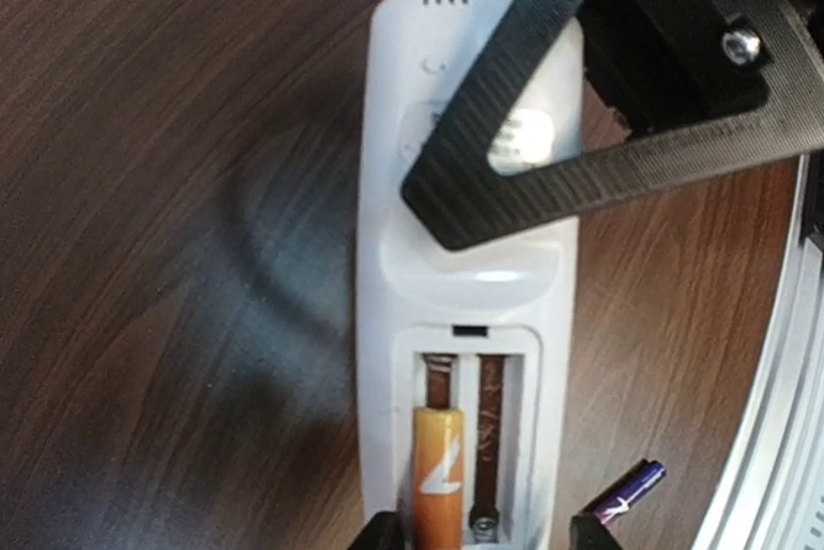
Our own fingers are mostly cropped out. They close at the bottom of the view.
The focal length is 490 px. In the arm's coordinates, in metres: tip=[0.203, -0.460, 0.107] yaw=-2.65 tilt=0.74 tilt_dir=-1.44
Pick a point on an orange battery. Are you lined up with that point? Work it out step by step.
Orange battery: at (436, 427)
Where the gripper would land if lowered vertically: (475, 528)
Offset right in the picture: about -0.011 m
Offset up in the picture: about 0.023 m
Picture right, in the arm's axes = (cos(yaw), sin(yaw)) = (cos(-2.65), sin(-2.65)) = (-0.882, -0.472)
Picture up, in the arm's axes = (-sin(yaw), cos(yaw)) = (0.472, -0.882)
Move = offset right * picture right + offset up * picture up = -0.011 * (-0.882, -0.472) + 0.023 * (0.472, -0.882) = (0.021, -0.015) m
Target = tip + move = (0.203, -0.460) + (0.021, -0.015) = (0.224, -0.475) m
Length of the move = sqrt(0.021^2 + (-0.015)^2) = 0.026 m
Lined up (within 0.02 m)? 0.026 >= 0.02, so no
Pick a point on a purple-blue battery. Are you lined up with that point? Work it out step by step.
Purple-blue battery: at (647, 474)
Where the gripper would land if lowered vertically: (475, 528)
Offset right in the picture: about 0.110 m
Offset up in the picture: about -0.007 m (measured parallel to the ground, though from here the point appears above the landing spot)
Picture right, in the arm's axes = (cos(yaw), sin(yaw)) = (cos(-2.65), sin(-2.65)) = (-0.882, -0.472)
Picture up, in the arm's axes = (-sin(yaw), cos(yaw)) = (0.472, -0.882)
Move = offset right * picture right + offset up * picture up = 0.110 * (-0.882, -0.472) + (-0.007) * (0.472, -0.882) = (-0.100, -0.046) m
Target = tip + move = (0.203, -0.460) + (-0.100, -0.046) = (0.103, -0.506) m
Length of the move = sqrt((-0.100)^2 + (-0.046)^2) = 0.110 m
Lined up (within 0.02 m)? 0.110 >= 0.02, so no
